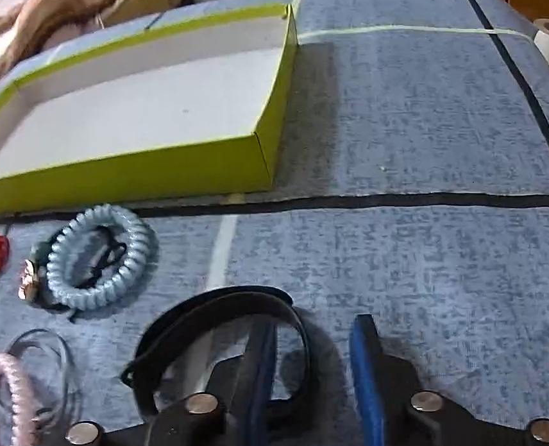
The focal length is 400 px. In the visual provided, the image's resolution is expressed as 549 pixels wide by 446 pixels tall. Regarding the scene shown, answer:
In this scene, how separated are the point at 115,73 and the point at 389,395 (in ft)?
1.02

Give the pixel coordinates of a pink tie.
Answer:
(4, 414)

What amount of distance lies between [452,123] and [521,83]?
6.5 centimetres

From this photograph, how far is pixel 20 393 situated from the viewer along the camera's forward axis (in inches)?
4.69

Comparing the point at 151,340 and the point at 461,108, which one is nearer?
the point at 151,340

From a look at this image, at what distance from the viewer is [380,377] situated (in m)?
0.09

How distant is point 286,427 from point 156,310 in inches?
2.75

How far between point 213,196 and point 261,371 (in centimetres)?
10.5

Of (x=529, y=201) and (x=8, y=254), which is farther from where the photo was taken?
(x=8, y=254)

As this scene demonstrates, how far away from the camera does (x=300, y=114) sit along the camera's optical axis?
8.17 inches

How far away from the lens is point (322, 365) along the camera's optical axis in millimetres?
122

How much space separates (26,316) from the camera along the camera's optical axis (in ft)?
0.53

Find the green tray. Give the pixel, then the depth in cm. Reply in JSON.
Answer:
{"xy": [107, 176], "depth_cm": 17.5}

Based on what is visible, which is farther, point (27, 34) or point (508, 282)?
point (27, 34)

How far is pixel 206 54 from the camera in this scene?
0.27 m

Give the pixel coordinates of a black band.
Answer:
(216, 311)

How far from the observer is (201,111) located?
22.7cm

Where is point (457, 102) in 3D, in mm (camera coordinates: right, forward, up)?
(97, 188, 65)

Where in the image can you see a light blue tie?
(101, 260)

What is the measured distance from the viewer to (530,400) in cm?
9.6

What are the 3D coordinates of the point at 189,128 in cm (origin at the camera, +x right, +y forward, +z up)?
(-4.9, 21.9, 5.4)
